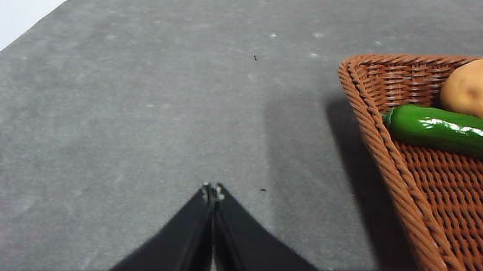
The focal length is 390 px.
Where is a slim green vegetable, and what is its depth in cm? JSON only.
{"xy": [419, 125], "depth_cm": 31.4}
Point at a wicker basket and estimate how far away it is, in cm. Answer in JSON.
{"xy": [434, 185], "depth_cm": 28.8}
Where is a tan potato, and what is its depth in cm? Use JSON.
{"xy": [461, 95], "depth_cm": 31.7}
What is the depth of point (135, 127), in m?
0.376
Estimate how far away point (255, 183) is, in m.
0.310
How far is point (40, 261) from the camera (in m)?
0.251
